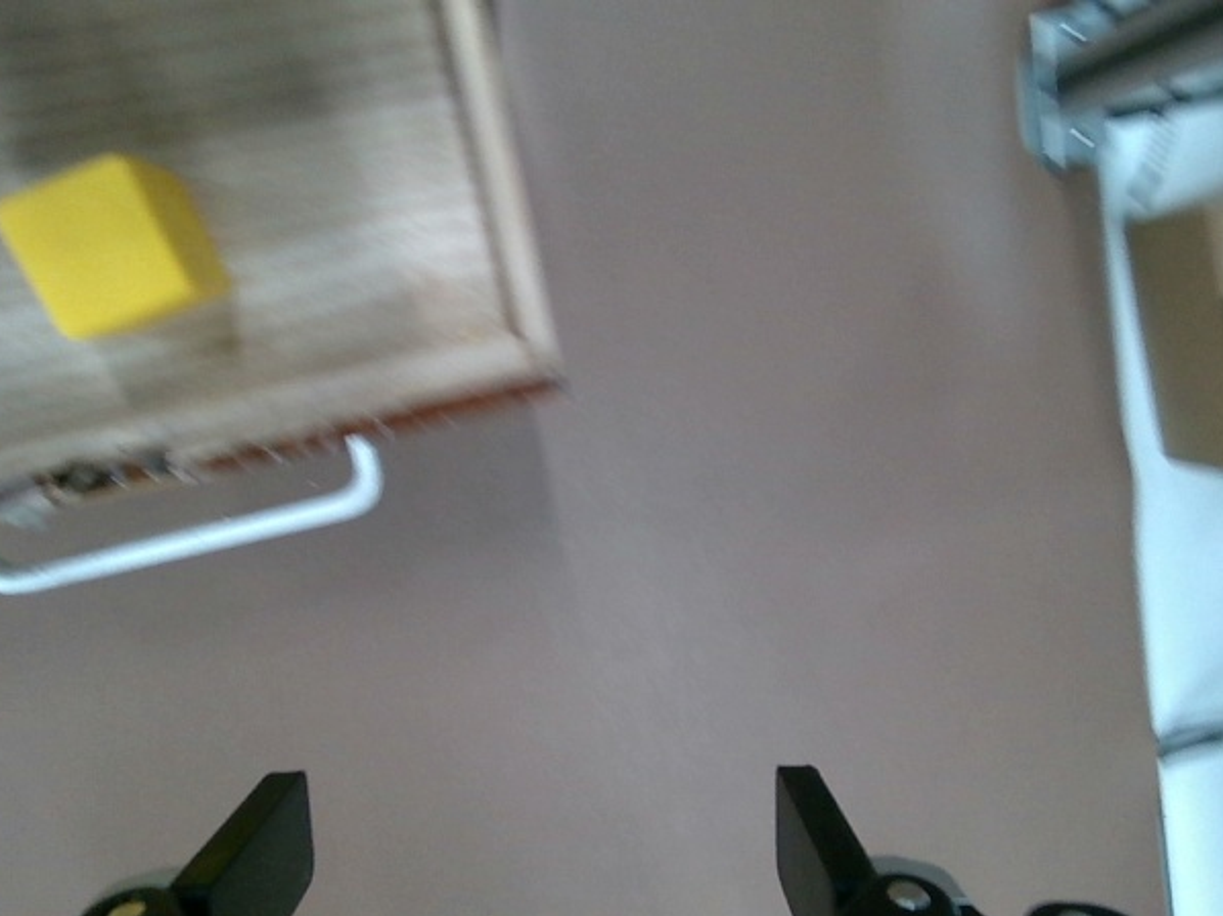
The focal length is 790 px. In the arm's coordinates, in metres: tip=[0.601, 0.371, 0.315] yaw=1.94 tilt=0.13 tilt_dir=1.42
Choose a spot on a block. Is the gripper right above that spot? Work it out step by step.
Block: at (105, 248)
Spot straight below the gripper: (514, 500)
Error right in the picture ≈ -0.141 m
Error up in the picture ≈ 0.125 m
Picture right, in the arm's axes = (cos(yaw), sin(yaw)) = (cos(1.94), sin(1.94)) = (-0.361, 0.933)
Picture up, in the arm's axes = (-sin(yaw), cos(yaw)) = (-0.933, -0.361)
Move = error right × picture right + error up × picture up = -0.141 × (-0.361, 0.933) + 0.125 × (-0.933, -0.361) = (-0.066, -0.177) m
Target = tip + move = (0.601, 0.371) + (-0.066, -0.177) = (0.535, 0.194) m
Length of the move = √((-0.066)² + (-0.177)²) = 0.189 m
Lined up (within 0.02 m)? 0.189 ≥ 0.02, so no
